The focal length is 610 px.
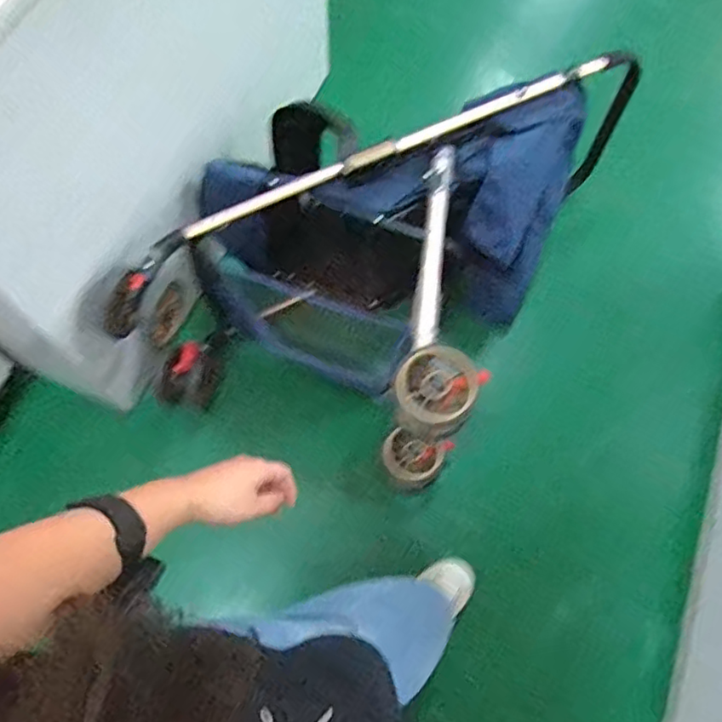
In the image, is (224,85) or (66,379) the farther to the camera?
(66,379)

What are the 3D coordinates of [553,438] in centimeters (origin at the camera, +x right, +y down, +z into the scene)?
(50.9, 20.3, 160.6)

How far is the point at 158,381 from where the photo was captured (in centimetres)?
157.7

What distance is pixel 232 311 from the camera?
5.295 ft

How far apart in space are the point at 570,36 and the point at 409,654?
2.388m

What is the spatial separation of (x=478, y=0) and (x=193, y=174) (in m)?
1.641

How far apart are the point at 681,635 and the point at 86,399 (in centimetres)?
152.1

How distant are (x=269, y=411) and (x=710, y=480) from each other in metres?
1.107

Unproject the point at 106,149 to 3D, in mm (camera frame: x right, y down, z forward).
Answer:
(-491, -408, 1173)

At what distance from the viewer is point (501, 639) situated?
147.4cm

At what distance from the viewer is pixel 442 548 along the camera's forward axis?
157.3cm

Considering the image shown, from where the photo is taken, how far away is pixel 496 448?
1629 millimetres

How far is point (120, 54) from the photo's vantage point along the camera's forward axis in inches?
41.08

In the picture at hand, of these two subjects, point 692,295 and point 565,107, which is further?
point 692,295

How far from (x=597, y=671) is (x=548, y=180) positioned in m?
1.132

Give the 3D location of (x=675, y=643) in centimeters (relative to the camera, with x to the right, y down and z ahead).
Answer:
(70.8, 63.5, 137.0)

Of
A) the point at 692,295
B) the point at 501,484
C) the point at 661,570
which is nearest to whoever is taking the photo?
the point at 661,570

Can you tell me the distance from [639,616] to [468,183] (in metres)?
1.047

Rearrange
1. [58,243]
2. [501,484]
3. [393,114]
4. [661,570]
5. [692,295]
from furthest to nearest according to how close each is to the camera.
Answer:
[393,114]
[692,295]
[501,484]
[661,570]
[58,243]

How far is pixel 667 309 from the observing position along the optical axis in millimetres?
1767

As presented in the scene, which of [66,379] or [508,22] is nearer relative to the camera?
[66,379]

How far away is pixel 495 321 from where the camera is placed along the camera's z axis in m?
1.626

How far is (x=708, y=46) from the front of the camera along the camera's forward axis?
2.375m
